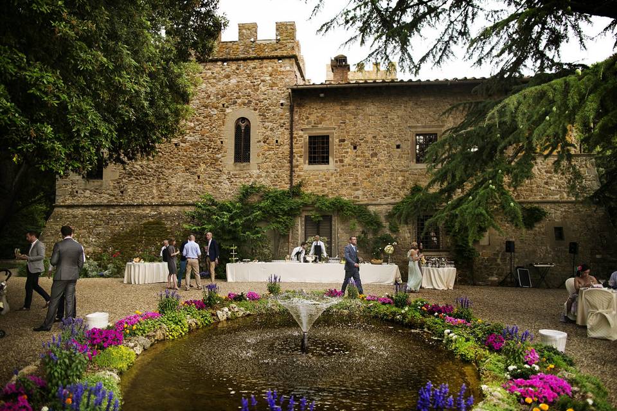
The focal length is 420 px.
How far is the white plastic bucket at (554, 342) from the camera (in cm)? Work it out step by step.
Endpoints: (538, 336), (567, 336)
Real size: about 36.3 cm
Size in pixels = 567 - 538 = 29 px
Distance = focal length * real size / size in pixels = 420 * 36.3 / 29 = 525.7 cm
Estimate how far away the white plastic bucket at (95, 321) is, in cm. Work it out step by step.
Endpoints: (85, 320), (108, 320)
Real size: about 32.5 cm
Size in pixels = 108 - 85 = 23 px
Distance = focal length * real size / size in pixels = 420 * 32.5 / 23 = 593.5 cm
